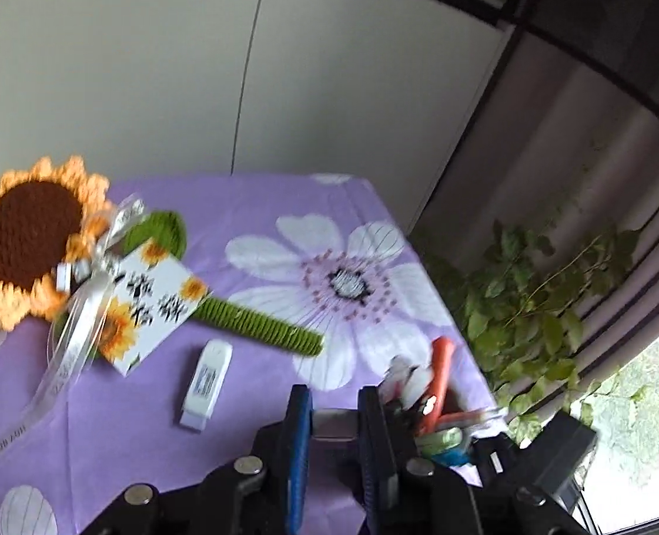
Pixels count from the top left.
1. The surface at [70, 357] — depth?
Close to 21.8 cm.
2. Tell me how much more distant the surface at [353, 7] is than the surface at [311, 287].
13.3 cm.
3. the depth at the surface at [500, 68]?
The camera is 71.8 cm from the surface at [500, 68].
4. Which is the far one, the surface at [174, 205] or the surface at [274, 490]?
My answer is the surface at [174, 205].
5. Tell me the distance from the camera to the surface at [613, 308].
I'd say 54.6 cm.
